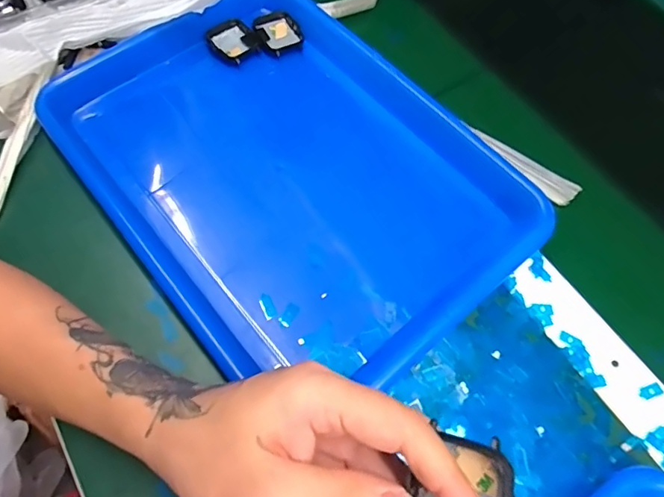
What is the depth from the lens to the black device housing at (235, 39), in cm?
44.0
